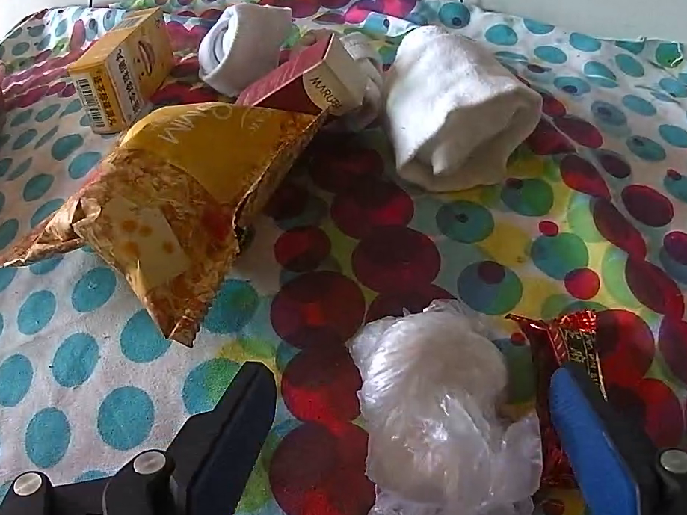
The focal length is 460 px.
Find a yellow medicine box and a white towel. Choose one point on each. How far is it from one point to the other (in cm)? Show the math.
Yellow medicine box: pixel (125, 66), depth ≈ 22.8 cm
White towel: pixel (457, 113), depth ≈ 17.2 cm
Gap in the image plane ≈ 20.4 cm
Depth gap = 22.8 - 17.2 = 5.6 cm
Distance = sqrt(gap in the image plane^2 + depth gap^2) = sqrt(20.4^2 + 5.6^2) = 21.2 cm
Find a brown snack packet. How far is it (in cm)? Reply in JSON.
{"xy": [171, 205], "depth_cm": 14.4}
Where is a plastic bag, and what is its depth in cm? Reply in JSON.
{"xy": [453, 475], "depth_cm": 8.8}
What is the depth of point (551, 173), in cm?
20.3
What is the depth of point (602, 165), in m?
0.220
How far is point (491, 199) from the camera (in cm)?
20.2
